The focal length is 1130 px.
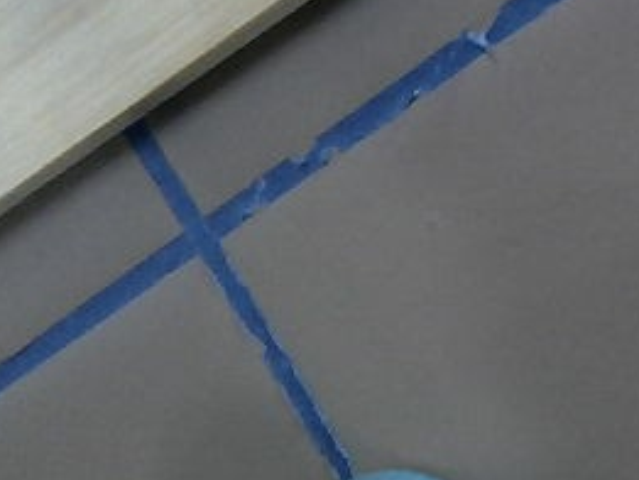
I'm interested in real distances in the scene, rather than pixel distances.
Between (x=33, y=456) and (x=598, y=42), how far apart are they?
27.8 cm

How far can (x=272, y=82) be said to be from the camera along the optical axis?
398mm

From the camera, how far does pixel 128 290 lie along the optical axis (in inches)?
17.33

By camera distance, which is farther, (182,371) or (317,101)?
(182,371)

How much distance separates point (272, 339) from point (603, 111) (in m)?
0.147

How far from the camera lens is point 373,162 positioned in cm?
38.8

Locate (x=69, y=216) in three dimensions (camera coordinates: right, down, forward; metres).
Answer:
(-0.092, -0.009, 0.445)

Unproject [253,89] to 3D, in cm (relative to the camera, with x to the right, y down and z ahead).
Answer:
(-2.3, -5.3, 40.2)

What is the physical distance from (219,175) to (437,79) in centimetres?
9.0

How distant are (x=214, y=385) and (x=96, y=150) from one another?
0.097 m

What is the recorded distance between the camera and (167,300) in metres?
0.434

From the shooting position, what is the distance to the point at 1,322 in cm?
46.9

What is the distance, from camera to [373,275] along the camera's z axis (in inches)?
15.61

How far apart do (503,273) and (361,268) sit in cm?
5.1

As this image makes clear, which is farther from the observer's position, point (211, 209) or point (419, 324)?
point (211, 209)

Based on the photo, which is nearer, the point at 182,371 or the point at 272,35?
the point at 272,35

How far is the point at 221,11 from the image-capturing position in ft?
1.253

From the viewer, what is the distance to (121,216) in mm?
435

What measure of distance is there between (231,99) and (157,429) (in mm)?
131

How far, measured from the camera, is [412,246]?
1.273ft

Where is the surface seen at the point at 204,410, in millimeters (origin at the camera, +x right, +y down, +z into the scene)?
(-41, 63, 437)
